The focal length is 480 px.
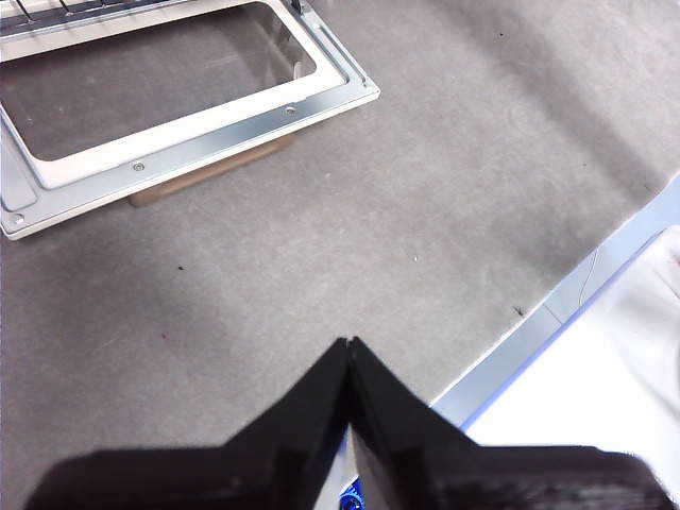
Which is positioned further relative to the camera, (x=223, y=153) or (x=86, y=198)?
(x=223, y=153)

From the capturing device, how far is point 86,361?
11.95 inches

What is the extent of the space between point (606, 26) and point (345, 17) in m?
0.38

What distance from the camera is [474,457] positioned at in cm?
5.5

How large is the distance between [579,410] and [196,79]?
42.2 cm

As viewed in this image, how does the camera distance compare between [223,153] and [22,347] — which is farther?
[223,153]

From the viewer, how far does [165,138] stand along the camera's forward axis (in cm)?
33.5

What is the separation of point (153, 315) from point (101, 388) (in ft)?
0.18

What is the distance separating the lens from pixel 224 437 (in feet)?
1.01

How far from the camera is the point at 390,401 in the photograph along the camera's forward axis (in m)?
0.09

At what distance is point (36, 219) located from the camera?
28.7cm

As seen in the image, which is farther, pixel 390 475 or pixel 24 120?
pixel 24 120

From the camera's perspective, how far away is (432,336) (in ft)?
1.25

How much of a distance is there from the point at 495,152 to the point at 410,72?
12.0 centimetres

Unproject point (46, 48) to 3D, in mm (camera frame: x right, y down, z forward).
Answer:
(-214, -147, 343)

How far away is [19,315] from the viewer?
304 millimetres

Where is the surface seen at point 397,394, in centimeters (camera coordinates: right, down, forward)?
(1.0, 2.8, 9.6)

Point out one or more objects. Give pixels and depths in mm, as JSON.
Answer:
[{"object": "table", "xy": [320, 244], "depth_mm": 386}, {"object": "door", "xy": [192, 139], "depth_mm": 341}]
